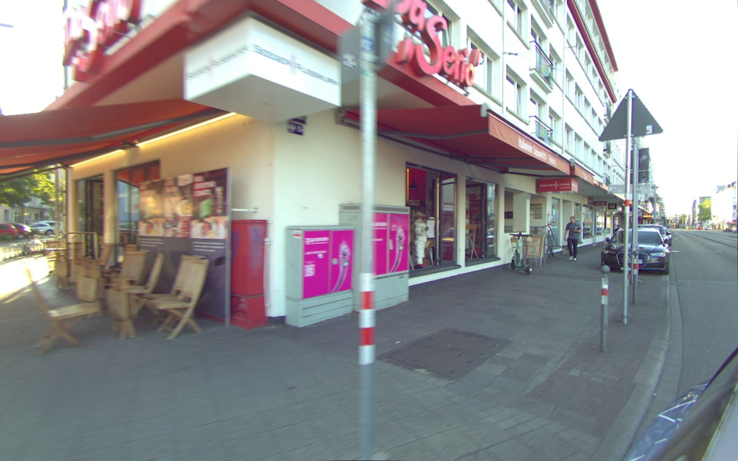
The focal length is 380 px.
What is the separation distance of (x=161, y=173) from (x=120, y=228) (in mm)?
3196

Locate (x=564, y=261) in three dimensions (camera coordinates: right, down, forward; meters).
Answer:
(8.13, 1.36, 15.45)

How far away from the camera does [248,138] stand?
5781 mm

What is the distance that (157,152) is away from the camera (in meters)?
7.77

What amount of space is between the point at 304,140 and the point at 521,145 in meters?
3.27

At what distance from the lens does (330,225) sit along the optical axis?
5.68 m

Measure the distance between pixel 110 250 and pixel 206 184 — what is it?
5.64 m

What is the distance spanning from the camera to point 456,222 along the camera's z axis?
10061mm

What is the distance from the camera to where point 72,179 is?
38.0 ft

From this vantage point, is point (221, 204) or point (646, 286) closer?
point (221, 204)

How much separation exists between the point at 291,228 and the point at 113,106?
97.9 inches

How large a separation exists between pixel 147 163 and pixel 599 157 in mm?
30459

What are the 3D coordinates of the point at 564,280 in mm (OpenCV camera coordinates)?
(5272, 1376, 10038)

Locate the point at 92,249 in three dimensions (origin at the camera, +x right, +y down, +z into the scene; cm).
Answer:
(-787, 66, 1107)

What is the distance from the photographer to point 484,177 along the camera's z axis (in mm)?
11284

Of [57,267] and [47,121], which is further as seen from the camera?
[57,267]

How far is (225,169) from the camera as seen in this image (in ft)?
17.7

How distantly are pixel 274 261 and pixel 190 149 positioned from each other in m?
3.04

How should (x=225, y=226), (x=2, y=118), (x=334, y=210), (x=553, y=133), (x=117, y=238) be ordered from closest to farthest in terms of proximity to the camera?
1. (x=2, y=118)
2. (x=225, y=226)
3. (x=334, y=210)
4. (x=117, y=238)
5. (x=553, y=133)

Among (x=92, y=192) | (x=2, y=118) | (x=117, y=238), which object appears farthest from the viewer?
(x=92, y=192)

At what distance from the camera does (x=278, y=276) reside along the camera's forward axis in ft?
17.8

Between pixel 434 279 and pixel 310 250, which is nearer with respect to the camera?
pixel 310 250

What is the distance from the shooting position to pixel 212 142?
21.1 feet
